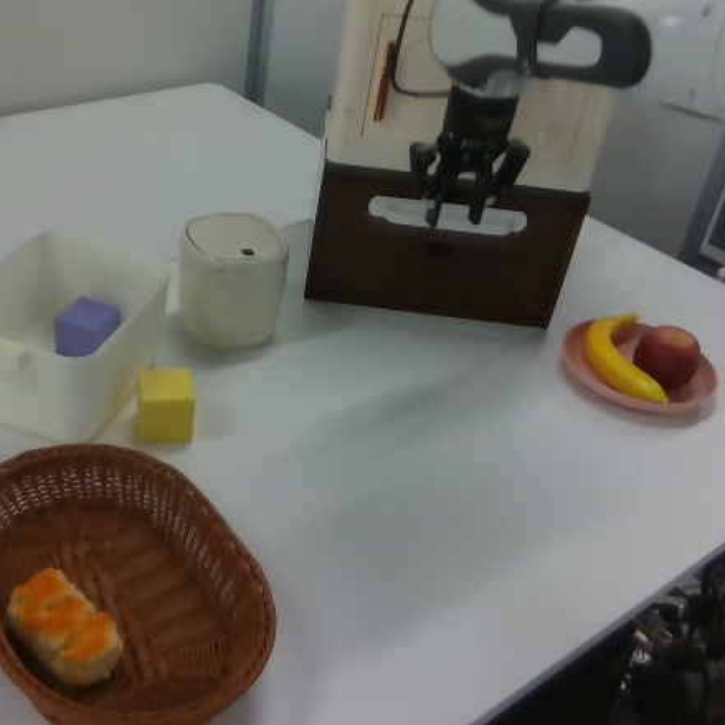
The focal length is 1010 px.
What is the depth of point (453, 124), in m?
1.108
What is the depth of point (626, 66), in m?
0.777
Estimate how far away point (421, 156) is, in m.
1.125
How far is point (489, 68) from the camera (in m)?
0.909
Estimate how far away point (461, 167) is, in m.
1.139
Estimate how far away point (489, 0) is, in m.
0.886
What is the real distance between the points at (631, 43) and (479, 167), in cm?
38.6
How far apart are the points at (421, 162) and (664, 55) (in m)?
0.388
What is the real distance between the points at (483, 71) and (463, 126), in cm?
18.2
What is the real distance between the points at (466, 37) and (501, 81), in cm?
15.9
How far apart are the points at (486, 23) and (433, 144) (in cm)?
25.2
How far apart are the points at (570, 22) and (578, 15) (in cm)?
0.8
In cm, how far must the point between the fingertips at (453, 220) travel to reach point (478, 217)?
2.9
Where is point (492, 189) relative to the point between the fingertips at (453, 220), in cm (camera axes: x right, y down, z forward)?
3.9, -3.3, -3.3
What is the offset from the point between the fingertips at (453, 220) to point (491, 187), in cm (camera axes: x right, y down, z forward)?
3.7, -3.5, -3.5
